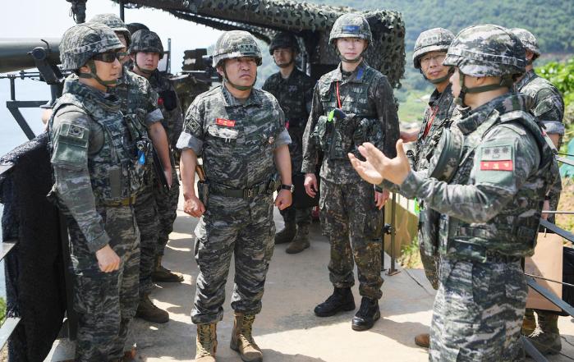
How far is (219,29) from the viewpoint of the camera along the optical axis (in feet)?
24.0

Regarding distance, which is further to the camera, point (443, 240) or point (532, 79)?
point (532, 79)

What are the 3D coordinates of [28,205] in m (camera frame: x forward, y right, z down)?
(3.27, -1.44, 0.14)

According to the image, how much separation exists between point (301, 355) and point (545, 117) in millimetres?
2456

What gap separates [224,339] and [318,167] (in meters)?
2.48

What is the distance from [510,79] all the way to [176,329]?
2987 mm

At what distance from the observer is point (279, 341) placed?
4309 millimetres

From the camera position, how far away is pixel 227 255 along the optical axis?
380 cm

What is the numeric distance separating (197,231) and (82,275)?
0.83 meters

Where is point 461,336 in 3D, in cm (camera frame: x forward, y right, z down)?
(260, 78, 69)

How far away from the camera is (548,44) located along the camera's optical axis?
7344 cm

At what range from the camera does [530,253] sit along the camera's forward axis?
2.66m

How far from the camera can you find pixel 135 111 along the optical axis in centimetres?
414

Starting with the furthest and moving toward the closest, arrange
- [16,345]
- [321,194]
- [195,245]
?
[321,194] → [195,245] → [16,345]

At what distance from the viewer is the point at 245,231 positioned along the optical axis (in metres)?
3.86

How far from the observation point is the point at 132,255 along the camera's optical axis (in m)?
3.56

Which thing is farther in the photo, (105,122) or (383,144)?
(383,144)

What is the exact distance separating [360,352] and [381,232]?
965 mm

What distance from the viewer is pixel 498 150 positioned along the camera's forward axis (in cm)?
243

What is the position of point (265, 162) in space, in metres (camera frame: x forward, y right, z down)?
(3.84, -0.14, -0.12)

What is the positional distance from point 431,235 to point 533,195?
489mm

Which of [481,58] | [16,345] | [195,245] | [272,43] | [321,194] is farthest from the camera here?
[272,43]

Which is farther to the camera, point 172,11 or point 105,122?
point 172,11
